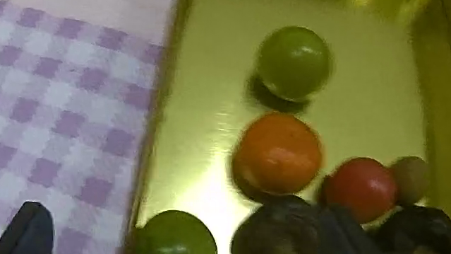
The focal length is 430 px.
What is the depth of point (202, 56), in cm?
22.9
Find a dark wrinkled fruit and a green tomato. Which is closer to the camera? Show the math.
Dark wrinkled fruit: pixel (273, 250), depth ≈ 16.3 cm
Green tomato: pixel (293, 64), depth ≈ 19.7 cm
Compare the depths: 16.3 < 19.7
Closer: dark wrinkled fruit
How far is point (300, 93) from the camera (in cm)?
20.4
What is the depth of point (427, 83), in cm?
23.1
